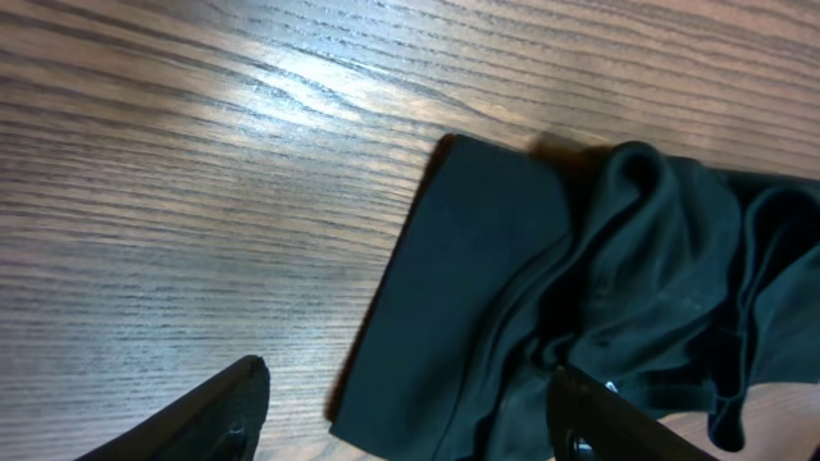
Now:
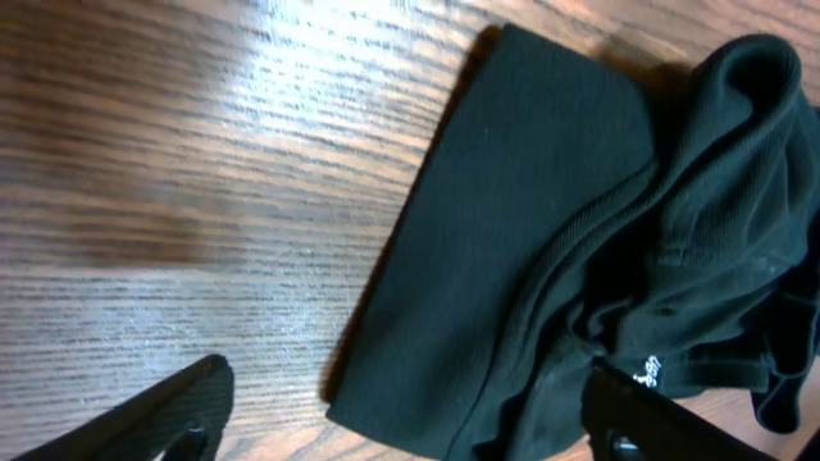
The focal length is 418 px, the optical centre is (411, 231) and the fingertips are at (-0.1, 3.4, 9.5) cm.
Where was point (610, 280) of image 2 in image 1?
[557, 318]
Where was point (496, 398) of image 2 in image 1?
[469, 418]
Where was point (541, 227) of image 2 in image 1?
[494, 279]
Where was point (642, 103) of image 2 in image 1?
[561, 188]
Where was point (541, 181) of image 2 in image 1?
[490, 246]
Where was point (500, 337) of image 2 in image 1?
[467, 367]
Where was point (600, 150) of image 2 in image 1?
[531, 224]
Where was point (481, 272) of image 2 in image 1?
[449, 314]
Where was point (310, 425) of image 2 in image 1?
[317, 441]
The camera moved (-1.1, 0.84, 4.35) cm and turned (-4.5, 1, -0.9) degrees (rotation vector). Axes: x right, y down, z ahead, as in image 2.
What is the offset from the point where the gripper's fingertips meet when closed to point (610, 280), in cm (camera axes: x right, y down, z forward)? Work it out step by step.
Match in image 1: (557, 318)
Lens distortion: small
Corrected for the turn = (557, 318) rotated by (4.5, -1, 0.9) degrees = (546, 286)
Disparity in x = 546 - 610 = -64 px
Pixels from centre = 546 - 411 = 135 px
Depth = (focal length * move right - pixels from centre * move ahead) / disparity = (418 * (-1.1) - 135 * 4.35) / (-64) = (-459.8 - 587.25) / (-64) = -1047.05 / (-64) = 16.4 cm
Right of the camera = (x - centre x) * depth / focal length = (610 - 411) * 16.4 / 418 = 7.8 cm
Down from the camera = (y - centre y) * depth / focal length = (280 - 231) * 16.4 / 418 = 1.9 cm
Offset = (right, down, depth) - fingertips = (7.8, 1.9, 16.4) - (-0.1, 3.4, 9.5) = (7.9, -1.5, 6.9) cm
Between the fingers? no
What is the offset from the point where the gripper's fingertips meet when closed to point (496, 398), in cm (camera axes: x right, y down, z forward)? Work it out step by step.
Match in image 1: (469, 418)
Lens distortion: small
Corrected for the turn = (469, 418) rotated by (4.5, -1, 0.9) degrees = (457, 380)
Disparity in x = 457 - 496 = -39 px
Pixels from centre = 457 - 411 = 46 px
Depth = (focal length * move right - pixels from centre * move ahead) / disparity = (418 * (-1.1) - 46 * 4.35) / (-39) = (-459.8 - 200.1) / (-39) = -659.9 / (-39) = 16.9 cm
Right of the camera = (x - centre x) * depth / focal length = (496 - 411) * 16.9 / 418 = 3.4 cm
Down from the camera = (y - centre y) * depth / focal length = (398 - 231) * 16.9 / 418 = 6.8 cm
Offset = (right, down, depth) - fingertips = (3.4, 6.8, 16.9) - (-0.1, 3.4, 9.5) = (3.5, 3.4, 7.4) cm
Between the fingers? no
